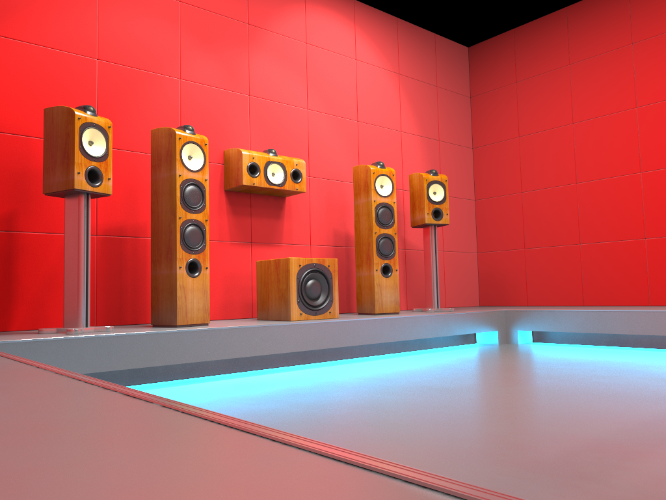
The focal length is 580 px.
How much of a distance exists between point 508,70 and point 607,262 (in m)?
1.95

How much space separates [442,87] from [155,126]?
9.39 ft

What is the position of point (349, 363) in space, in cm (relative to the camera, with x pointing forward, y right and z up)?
(329, 9, -65)

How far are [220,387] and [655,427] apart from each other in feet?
5.48

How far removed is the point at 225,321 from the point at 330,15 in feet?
8.32

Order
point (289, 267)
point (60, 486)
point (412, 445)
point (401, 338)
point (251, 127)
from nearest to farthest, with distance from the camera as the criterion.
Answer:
point (60, 486)
point (412, 445)
point (289, 267)
point (401, 338)
point (251, 127)

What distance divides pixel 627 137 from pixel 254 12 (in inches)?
116

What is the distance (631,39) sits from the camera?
442 cm

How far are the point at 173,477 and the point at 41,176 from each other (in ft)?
9.73

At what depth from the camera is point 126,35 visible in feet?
11.1

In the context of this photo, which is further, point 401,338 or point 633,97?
point 633,97

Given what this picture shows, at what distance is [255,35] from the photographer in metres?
3.97

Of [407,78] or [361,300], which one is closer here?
[361,300]

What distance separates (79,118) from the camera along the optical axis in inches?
103

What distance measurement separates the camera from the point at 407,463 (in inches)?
52.6

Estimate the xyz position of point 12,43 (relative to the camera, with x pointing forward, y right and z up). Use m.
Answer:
(2.98, -1.66, 1.07)

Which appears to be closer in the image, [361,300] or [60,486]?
[60,486]

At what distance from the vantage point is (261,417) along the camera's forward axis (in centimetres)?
188

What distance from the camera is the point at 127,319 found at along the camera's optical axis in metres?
3.26

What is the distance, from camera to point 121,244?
327cm

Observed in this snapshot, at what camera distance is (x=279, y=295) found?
10.9 feet

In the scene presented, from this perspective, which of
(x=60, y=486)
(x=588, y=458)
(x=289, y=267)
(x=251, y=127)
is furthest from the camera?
(x=251, y=127)

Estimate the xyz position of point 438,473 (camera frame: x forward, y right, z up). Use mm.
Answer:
(1257, 230, -487)
